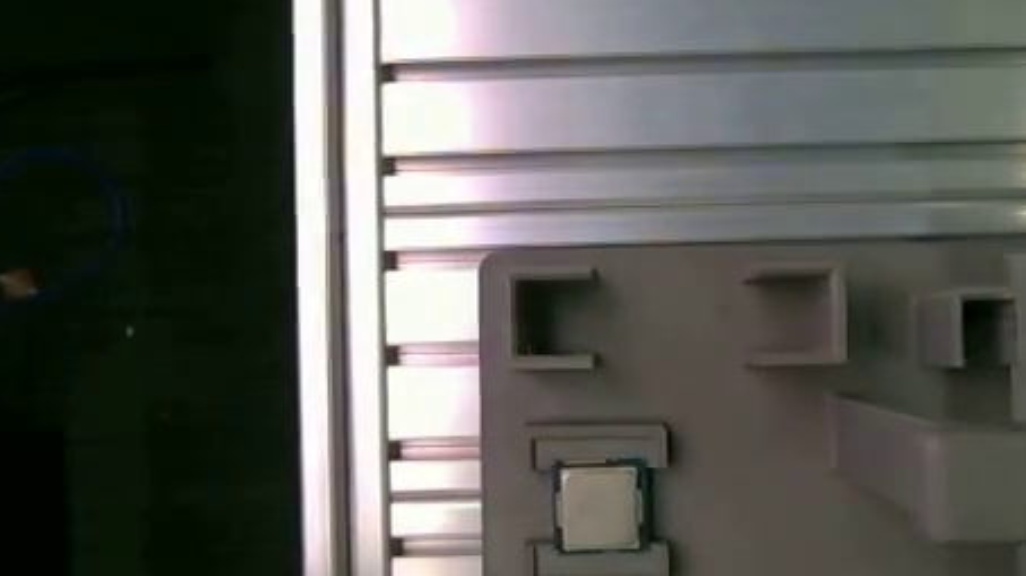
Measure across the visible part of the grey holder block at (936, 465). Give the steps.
Real span ~ 3.0 cm
Edges: (923, 534), (945, 423)
Span in the image = sqrt((945 - 923)**2 + (534 - 423)**2) = 113 px
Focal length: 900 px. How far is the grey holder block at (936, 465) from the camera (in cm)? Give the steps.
Distance from the camera = focal length * real span / span in the image = 900 * 3.0 / 113 = 23.9 cm
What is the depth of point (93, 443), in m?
1.221
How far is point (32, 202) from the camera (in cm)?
123.6
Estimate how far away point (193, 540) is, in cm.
121.5
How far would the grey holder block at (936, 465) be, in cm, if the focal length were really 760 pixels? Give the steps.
Distance from the camera = focal length * real span / span in the image = 760 * 3.0 / 113 = 20.2 cm
